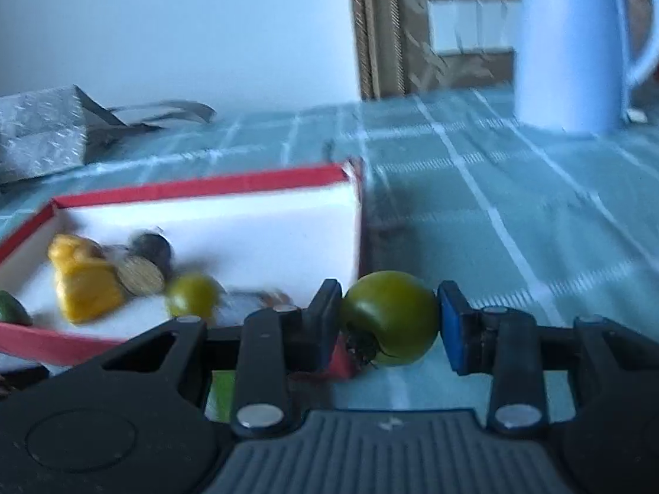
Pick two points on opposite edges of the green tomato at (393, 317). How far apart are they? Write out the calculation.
True span ≈ 2.9 cm
Endpoints: (358, 280), (426, 351)
Apparent span = sqrt((426 - 358)^2 + (351 - 280)^2) = 98 px
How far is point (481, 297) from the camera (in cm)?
24.5
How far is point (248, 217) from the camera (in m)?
0.345
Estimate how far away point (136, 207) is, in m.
0.351
